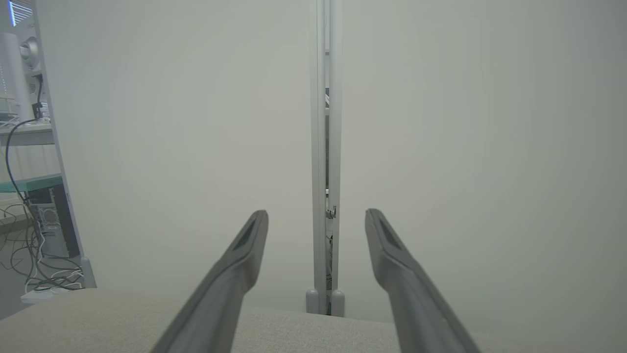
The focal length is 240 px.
Out of the post seen at (323,146) and the worktop seen at (294,333), which one is the farther away?
Options: the post | the worktop
Answer: the post
how much behind point (486,128) is point (129,254)
Options: 31.0 centimeters | 18.3 centimeters
Answer: 31.0 centimeters
Which is closer to the camera if you compare point (152,311) and point (141,158)?
Options: point (141,158) | point (152,311)
Answer: point (152,311)
